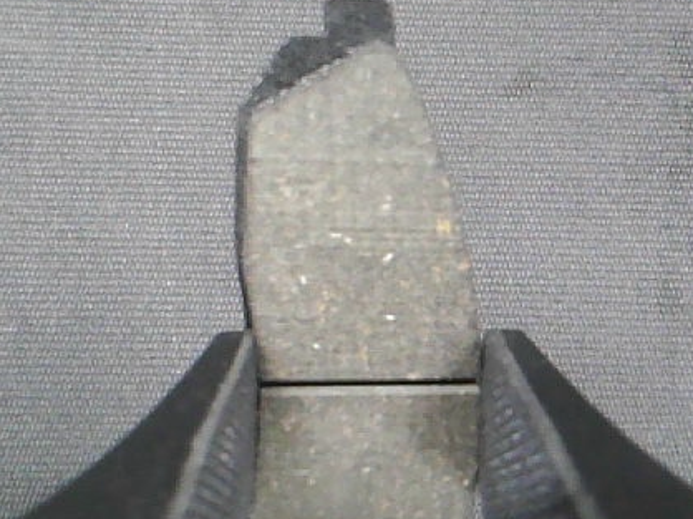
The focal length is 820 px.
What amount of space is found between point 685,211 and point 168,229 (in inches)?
6.57

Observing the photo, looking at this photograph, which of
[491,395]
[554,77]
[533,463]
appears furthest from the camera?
[554,77]

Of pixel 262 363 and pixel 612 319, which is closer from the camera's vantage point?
pixel 262 363

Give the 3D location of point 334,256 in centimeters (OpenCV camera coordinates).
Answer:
(-0.2, -0.1, 11.9)

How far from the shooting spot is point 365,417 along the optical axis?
0.123 metres

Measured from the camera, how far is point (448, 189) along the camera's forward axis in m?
0.118

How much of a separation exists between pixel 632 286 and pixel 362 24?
0.443 ft

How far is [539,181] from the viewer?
0.264 m

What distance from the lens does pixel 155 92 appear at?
0.262 meters

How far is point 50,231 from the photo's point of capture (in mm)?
263

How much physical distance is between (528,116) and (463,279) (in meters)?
0.157

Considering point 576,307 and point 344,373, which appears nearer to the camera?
point 344,373

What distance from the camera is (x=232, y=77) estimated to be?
0.262 m

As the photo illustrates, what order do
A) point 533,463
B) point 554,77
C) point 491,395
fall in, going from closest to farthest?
point 533,463, point 491,395, point 554,77

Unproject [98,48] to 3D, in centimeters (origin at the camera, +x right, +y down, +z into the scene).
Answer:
(-8.0, -6.8, 26.2)

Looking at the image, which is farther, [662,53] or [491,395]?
[662,53]

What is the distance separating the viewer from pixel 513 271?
264 millimetres

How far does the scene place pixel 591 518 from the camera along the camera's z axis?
79mm

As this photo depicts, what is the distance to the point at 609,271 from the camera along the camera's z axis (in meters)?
0.264

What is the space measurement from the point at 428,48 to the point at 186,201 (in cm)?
9.3

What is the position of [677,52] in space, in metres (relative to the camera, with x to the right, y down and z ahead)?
(0.109, -0.068, 0.264)
